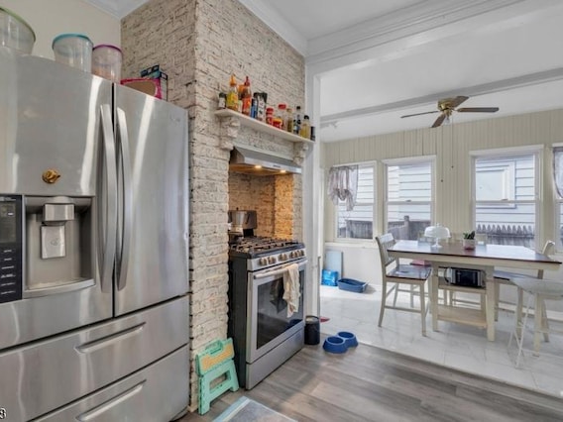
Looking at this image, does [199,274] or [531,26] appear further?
[531,26]

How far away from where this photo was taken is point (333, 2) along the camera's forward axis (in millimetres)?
2420

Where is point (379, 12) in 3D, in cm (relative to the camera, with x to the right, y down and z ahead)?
(82, -169, 257)

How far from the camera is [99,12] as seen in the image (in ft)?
7.39

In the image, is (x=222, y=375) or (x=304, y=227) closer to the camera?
(x=222, y=375)

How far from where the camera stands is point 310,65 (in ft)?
10.2

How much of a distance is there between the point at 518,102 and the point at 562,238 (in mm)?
1989

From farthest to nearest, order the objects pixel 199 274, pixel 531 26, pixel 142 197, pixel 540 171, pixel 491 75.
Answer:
pixel 540 171, pixel 491 75, pixel 531 26, pixel 199 274, pixel 142 197

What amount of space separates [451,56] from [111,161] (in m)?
3.18

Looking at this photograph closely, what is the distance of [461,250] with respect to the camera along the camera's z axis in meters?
3.52

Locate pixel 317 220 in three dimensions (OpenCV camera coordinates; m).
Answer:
(0.39, 0.10, 3.26)

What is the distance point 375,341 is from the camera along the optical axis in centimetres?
305

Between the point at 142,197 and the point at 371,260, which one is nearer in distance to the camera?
the point at 142,197

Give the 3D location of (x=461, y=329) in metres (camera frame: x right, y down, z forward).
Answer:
(2.02, 1.34, 3.45)

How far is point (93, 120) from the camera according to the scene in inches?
53.1

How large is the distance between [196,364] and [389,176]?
4748 millimetres

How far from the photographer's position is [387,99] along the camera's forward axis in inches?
157

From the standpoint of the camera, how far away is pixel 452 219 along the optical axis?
4923 millimetres

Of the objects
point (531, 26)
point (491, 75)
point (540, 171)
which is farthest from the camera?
point (540, 171)

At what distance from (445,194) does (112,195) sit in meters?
5.00

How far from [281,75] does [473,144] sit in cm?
356

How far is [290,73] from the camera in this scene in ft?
9.66

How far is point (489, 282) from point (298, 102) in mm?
2706
